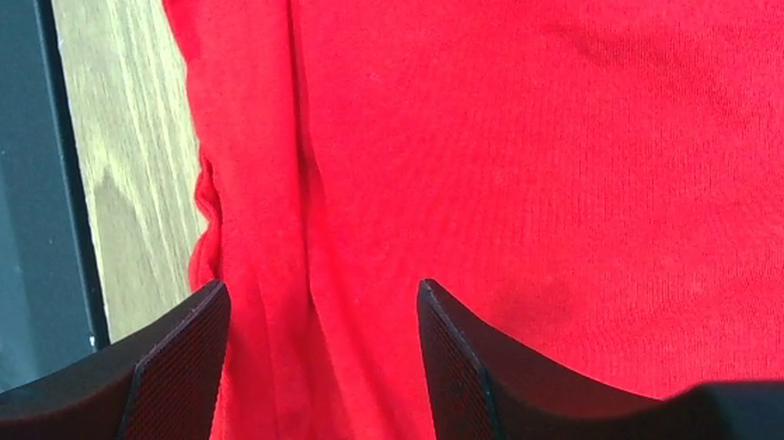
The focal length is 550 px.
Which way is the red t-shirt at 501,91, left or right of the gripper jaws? right
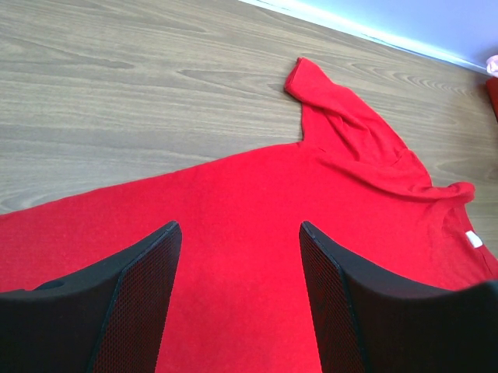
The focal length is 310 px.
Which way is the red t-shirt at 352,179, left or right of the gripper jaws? right
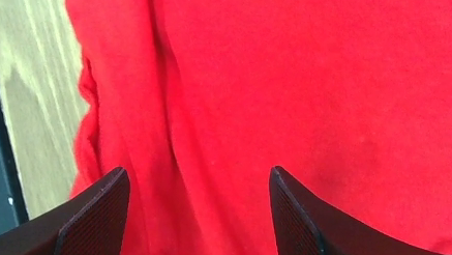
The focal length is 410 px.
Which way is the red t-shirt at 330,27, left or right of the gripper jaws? right
